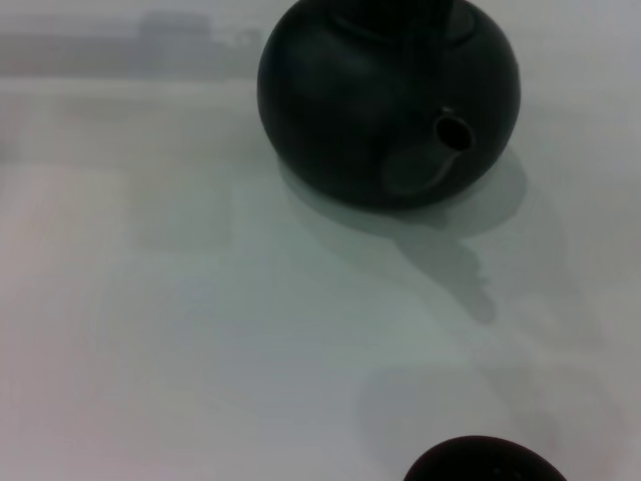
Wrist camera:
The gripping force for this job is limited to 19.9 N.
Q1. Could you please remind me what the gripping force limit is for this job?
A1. 19.9 N

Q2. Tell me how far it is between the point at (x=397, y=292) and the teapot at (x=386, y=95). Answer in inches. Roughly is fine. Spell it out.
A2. Three inches.

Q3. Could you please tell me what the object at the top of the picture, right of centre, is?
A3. A dark teapot

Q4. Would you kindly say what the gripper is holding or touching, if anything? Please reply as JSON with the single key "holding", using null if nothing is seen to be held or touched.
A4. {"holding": null}

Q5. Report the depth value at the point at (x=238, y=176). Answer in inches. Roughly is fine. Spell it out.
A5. Thirteen inches.

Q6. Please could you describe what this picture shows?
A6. A dark, rounded teapot with a short spout sits on a pale, glossy surface, with part of a black rounded shape showing at the bottom edge.

